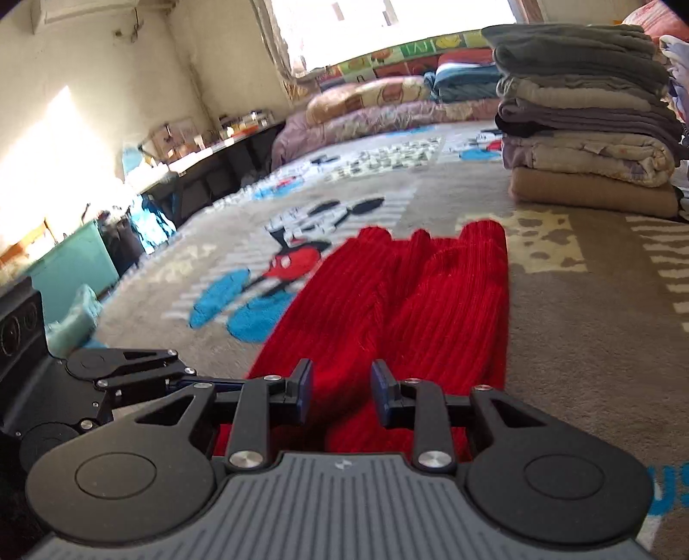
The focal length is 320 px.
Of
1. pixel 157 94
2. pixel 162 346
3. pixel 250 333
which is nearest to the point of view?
pixel 250 333

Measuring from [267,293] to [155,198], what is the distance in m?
1.320

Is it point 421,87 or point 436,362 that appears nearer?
point 436,362

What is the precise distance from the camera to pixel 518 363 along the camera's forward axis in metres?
0.186

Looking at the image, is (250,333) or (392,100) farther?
(392,100)

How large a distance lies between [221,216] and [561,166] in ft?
2.625

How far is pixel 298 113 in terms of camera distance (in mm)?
1589

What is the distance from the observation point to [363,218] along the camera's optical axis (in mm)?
460

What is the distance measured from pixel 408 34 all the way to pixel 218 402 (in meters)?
1.845

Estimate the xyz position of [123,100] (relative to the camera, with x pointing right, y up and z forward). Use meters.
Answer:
(-1.367, 1.204, 1.404)

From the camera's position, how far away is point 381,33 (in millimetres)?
1295

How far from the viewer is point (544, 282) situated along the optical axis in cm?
23.5

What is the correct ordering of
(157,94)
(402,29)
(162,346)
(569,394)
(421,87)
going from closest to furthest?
(569,394) → (162,346) → (421,87) → (402,29) → (157,94)

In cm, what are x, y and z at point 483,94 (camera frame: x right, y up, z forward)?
(53.3, 73.0, 94.4)

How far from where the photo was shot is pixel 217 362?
0.943 ft

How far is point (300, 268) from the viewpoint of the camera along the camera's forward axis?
0.390 metres

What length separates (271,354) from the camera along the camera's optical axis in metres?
0.227

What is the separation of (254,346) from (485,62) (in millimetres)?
1442

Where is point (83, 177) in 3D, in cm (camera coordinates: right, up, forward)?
(-140.8, 62.2, 125.4)

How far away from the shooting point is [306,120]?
142.5cm

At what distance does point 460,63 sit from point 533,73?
3.579ft

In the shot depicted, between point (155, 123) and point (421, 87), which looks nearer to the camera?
point (421, 87)

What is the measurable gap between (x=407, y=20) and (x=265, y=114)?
41.39 inches
